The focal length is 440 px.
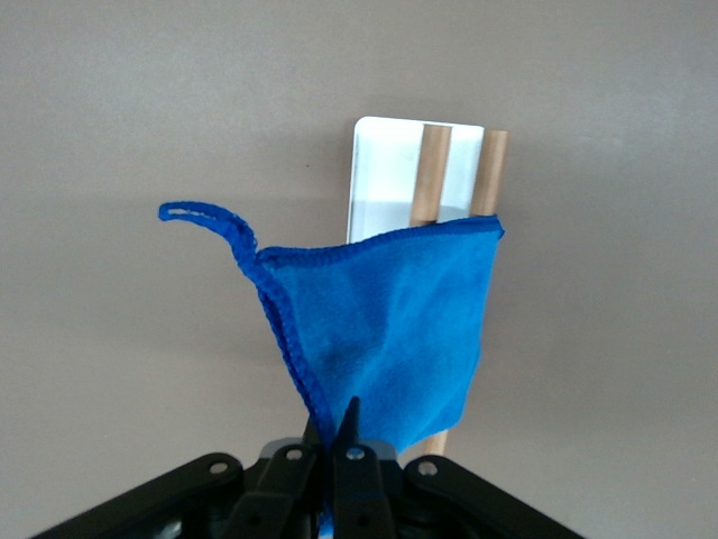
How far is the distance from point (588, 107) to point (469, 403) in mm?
288

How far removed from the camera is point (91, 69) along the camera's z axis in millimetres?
322

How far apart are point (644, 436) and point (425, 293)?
0.389m

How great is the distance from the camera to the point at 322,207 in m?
0.365

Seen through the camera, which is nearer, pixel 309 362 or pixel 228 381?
pixel 309 362

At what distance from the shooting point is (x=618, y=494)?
1.585 feet

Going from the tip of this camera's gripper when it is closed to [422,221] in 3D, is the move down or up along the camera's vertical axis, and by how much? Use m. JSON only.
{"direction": "up", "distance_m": 0.090}

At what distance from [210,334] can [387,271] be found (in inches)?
10.15

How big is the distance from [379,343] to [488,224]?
0.397 ft

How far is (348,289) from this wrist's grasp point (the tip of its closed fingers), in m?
0.057

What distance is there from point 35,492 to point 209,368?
230 mm

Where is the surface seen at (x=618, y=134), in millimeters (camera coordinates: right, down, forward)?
(214, -117, 359)

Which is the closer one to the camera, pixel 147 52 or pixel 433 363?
pixel 433 363

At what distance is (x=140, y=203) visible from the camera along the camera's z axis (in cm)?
35.4

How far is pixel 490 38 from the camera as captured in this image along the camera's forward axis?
33.2cm

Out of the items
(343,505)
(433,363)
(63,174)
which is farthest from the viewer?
(63,174)

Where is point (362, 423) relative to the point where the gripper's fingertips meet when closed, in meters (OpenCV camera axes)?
(0.011, 0.003, 0.025)

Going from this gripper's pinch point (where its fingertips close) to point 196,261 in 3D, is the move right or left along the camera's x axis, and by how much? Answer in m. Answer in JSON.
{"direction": "left", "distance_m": 0.132}

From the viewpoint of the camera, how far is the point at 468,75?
33.9 cm

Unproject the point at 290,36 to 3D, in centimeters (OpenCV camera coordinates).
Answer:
(-5.4, -17.8, 32.3)

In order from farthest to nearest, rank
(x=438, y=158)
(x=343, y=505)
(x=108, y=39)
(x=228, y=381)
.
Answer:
1. (x=228, y=381)
2. (x=108, y=39)
3. (x=438, y=158)
4. (x=343, y=505)

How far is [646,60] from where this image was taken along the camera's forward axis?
343mm

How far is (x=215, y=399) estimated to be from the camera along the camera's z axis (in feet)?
1.364

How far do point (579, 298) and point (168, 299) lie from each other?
37.4cm

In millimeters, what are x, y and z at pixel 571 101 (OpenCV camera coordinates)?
(169, -140, 349)

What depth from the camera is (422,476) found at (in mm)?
107

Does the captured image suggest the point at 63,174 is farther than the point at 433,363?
Yes
